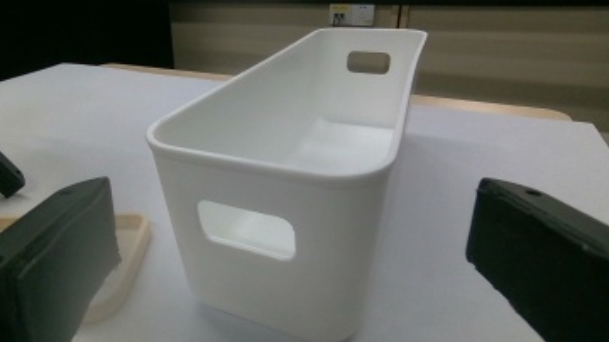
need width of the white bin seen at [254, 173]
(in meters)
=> roughly 0.093m
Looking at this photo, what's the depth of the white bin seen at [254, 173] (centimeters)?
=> roughly 12.6cm
